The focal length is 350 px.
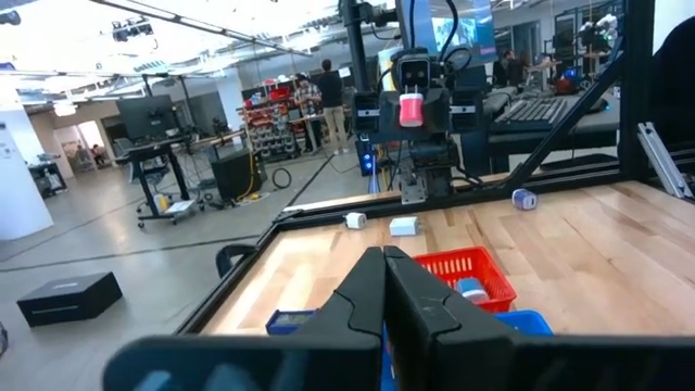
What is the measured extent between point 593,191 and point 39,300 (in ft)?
10.441

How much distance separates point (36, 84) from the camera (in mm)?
4612

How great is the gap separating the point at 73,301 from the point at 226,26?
3.853 metres

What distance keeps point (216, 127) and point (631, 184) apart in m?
4.958

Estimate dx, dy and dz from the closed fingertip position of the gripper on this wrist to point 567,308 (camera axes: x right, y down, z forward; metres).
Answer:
(0.225, 0.100, 0.268)

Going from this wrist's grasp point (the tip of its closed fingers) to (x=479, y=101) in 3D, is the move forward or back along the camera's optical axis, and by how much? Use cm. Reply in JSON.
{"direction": "forward", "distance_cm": 39.6}

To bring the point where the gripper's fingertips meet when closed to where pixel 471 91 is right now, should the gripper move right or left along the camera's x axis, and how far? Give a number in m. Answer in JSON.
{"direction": "right", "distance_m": 0.165}

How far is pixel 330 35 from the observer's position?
16.269ft

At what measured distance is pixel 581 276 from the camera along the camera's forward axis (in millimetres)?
425

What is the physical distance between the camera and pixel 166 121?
355.0cm

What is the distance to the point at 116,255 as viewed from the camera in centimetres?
335.5

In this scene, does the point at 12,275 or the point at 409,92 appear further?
the point at 12,275

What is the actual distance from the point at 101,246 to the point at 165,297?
1.932 m

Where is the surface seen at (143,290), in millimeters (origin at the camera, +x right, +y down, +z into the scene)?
(-1514, 672, 2553)

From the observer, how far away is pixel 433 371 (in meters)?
0.060

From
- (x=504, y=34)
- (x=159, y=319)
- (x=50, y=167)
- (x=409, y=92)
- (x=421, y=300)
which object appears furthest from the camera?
(x=50, y=167)

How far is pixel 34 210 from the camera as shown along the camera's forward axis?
4.294 m

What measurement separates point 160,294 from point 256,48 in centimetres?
372.4

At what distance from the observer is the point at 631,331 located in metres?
0.332

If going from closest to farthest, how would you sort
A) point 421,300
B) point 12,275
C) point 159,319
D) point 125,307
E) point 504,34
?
point 421,300 < point 159,319 < point 125,307 < point 12,275 < point 504,34

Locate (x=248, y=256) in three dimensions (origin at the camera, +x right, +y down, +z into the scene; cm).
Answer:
(-19.1, 10.8, 65.4)

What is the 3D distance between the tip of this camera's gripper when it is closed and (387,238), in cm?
54.2

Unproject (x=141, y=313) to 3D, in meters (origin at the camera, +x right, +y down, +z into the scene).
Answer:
(-1.356, 0.744, 2.262)

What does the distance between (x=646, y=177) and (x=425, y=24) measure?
27.48 inches

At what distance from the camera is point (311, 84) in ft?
16.553

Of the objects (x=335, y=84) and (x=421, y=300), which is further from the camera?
(x=335, y=84)

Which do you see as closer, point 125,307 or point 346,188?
point 125,307
